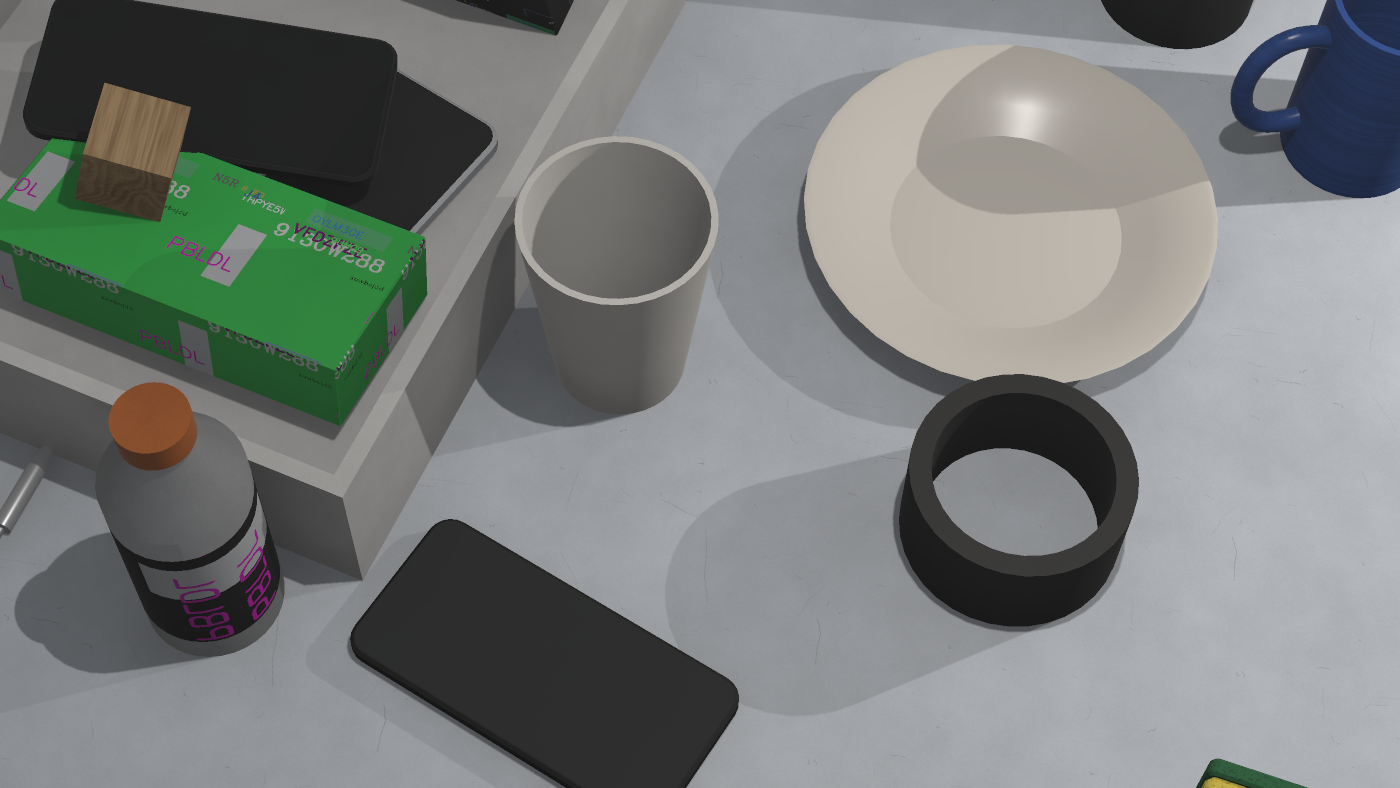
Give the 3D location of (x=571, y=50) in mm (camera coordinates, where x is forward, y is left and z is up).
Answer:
(1143, 62, 164)

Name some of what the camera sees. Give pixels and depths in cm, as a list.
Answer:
- box [220,276]: 101.6 cm
- block [132,152]: 100.1 cm

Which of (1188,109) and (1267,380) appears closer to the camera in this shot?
(1267,380)

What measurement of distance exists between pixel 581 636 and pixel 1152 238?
1.059 ft

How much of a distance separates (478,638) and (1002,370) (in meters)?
0.255

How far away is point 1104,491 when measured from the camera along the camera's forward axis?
1.004m

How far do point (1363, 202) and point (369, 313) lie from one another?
0.462 m

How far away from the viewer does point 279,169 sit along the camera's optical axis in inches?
41.76

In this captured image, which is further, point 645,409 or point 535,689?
point 645,409

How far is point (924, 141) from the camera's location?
111.5cm

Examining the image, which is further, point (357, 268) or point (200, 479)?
point (357, 268)

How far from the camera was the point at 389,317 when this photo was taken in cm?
103.0

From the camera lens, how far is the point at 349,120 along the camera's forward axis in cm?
107.4

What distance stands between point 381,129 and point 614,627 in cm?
25.7

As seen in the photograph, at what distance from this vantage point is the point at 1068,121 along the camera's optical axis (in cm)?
111.8

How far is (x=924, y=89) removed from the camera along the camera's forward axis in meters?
1.118

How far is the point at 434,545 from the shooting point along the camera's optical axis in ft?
3.291

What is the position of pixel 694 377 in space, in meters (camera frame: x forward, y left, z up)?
(1.056, 0.002, 0.007)
